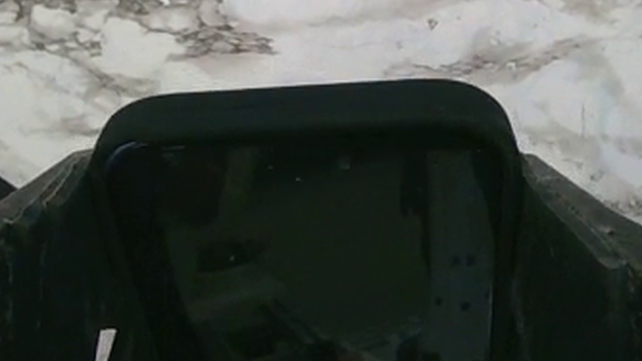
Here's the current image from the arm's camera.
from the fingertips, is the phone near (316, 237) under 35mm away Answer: Yes
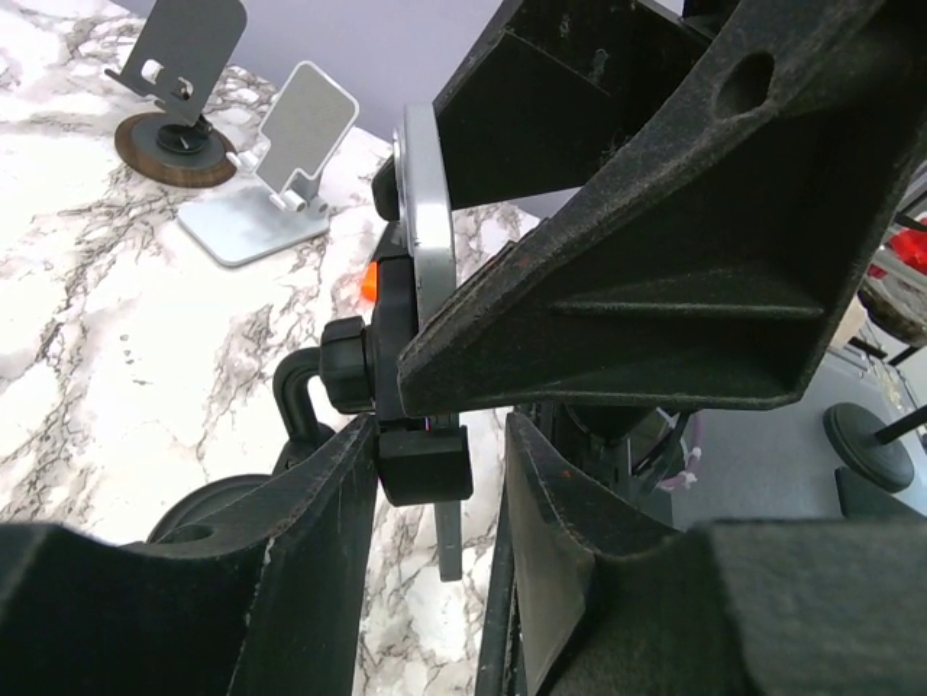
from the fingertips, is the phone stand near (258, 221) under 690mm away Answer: Yes
